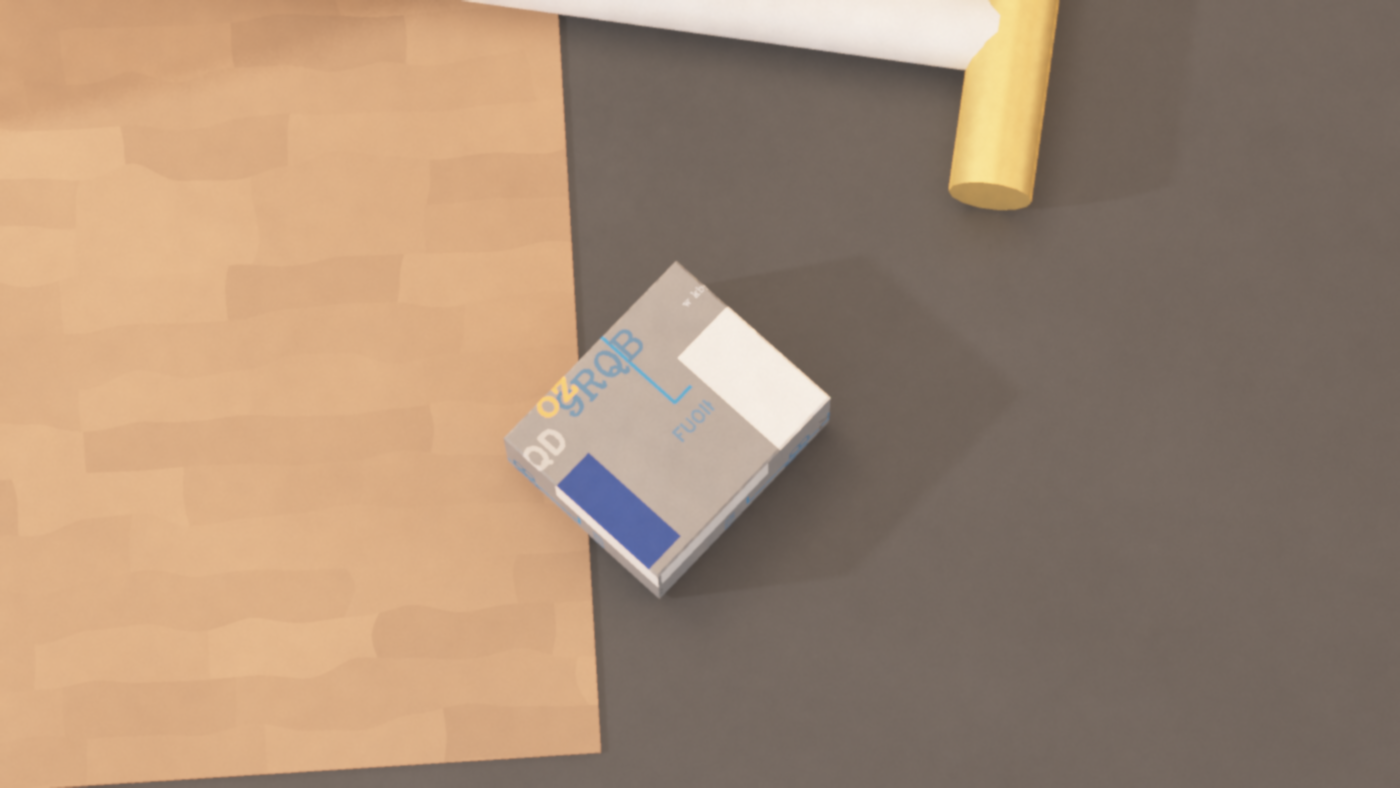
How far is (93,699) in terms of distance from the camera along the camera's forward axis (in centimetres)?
144.4

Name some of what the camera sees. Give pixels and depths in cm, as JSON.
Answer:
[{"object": "box", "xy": [667, 429], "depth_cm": 143.5}]

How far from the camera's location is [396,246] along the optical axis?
1484mm

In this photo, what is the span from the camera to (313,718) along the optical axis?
144.2 centimetres

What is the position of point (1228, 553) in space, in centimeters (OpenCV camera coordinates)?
(16.9, 5.1, 145.4)

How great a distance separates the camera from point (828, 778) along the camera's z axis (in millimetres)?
1436

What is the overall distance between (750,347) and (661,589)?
0.082 metres

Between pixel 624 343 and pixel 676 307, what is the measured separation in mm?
20

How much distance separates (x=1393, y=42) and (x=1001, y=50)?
13.5 centimetres

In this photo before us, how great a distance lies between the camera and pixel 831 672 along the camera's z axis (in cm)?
144.5

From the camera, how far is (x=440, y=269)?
58.33 inches

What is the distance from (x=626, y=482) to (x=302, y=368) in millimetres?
120

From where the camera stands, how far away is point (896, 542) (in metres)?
1.457

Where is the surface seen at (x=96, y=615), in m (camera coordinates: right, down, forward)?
(-0.193, 0.071, 1.452)

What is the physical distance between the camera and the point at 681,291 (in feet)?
4.748
